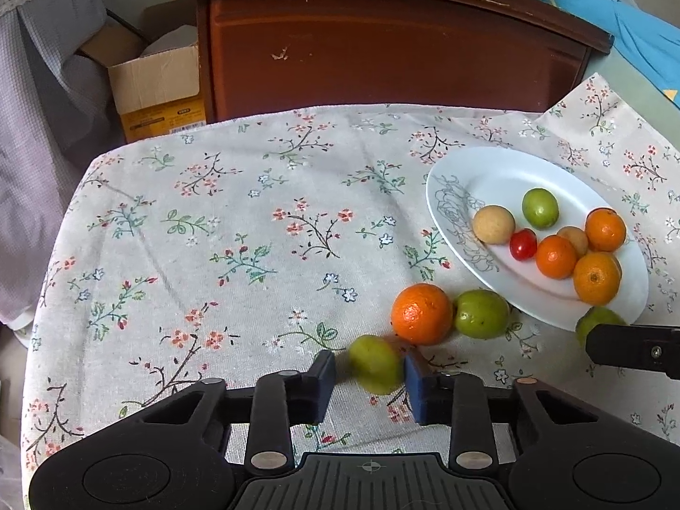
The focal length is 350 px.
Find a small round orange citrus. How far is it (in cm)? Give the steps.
Position in the image: (422, 308)
Edges: (391, 314), (453, 314)
Size in pixels = 453 - 391 = 62 px
Real size ≈ 3.1 cm
Depth = focal length × real size / size in pixels = 350 × 3.1 / 62 = 17.5 cm
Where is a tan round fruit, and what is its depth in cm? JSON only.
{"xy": [492, 221], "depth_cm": 21.6}
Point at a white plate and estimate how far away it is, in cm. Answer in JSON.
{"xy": [477, 177], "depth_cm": 28.0}
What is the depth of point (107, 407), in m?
0.130
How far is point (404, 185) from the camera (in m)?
0.269
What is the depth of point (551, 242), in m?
0.211
